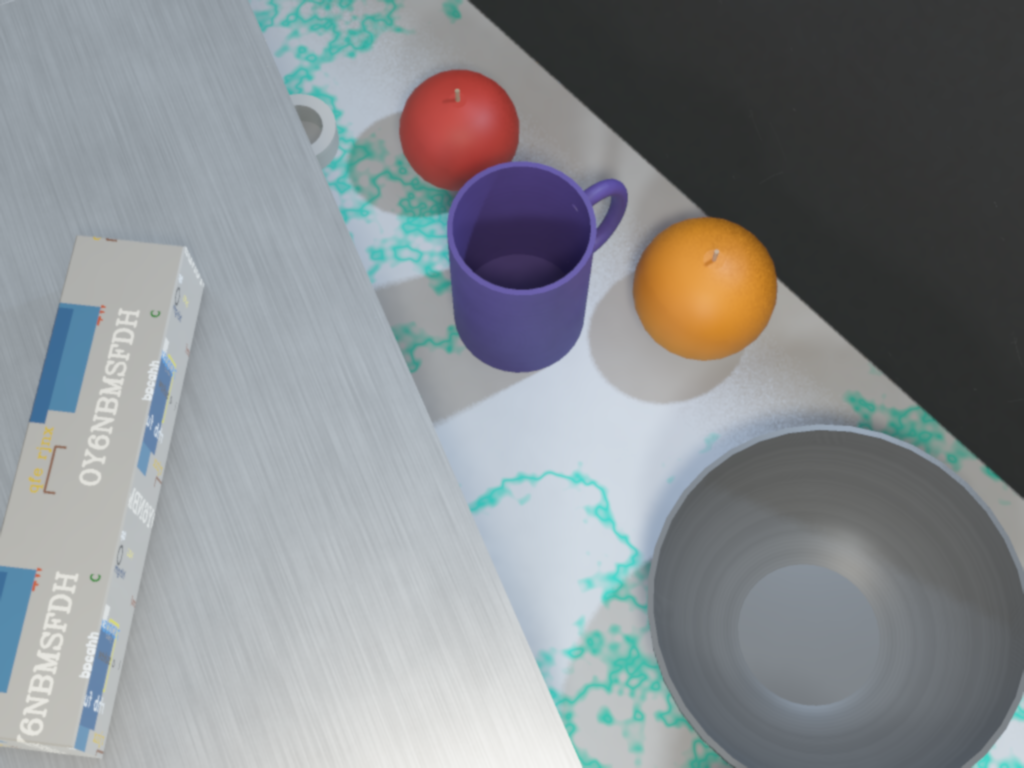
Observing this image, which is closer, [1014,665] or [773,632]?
[1014,665]

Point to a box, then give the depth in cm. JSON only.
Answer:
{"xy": [90, 489], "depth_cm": 50.4}

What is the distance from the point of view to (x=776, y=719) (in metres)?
0.735

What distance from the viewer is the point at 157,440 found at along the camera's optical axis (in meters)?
0.532

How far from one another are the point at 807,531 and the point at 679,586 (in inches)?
3.43

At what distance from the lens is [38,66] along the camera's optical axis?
0.614m

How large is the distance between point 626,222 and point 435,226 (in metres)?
0.120

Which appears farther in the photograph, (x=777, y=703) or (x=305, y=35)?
(x=305, y=35)

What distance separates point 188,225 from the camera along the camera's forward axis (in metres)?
0.586

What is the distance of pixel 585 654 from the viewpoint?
2.476 ft

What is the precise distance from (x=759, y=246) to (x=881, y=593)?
0.681 ft

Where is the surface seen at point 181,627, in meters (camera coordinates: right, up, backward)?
(-0.128, -0.094, -0.524)

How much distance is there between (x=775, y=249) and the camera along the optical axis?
108.5 cm

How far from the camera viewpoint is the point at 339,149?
869mm

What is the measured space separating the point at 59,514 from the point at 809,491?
0.423 meters

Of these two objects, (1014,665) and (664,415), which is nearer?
(1014,665)

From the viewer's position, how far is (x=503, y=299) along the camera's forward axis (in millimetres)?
718

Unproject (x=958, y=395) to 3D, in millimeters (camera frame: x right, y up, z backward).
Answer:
(336, -9, -1019)
